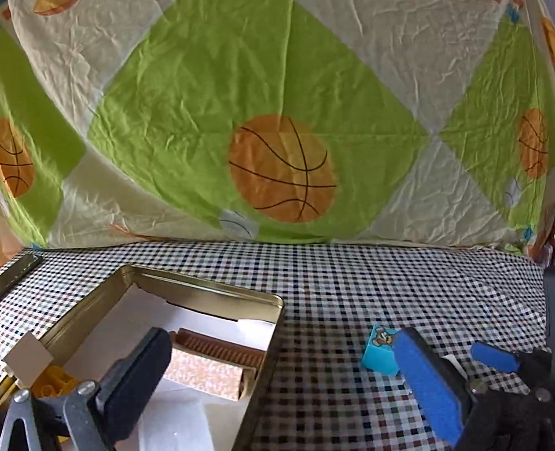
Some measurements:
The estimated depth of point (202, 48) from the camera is 29.5 centimeters.
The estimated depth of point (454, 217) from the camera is 42.0 centimeters.
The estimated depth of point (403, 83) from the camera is 33.1 centimeters.
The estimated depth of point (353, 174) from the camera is 38.2 centimeters.
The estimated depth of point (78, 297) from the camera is 28.8 centimeters.
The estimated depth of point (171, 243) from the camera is 43.7 centimeters.
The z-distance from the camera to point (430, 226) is 42.8 centimeters.
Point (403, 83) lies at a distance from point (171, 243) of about 45.3 centimeters.
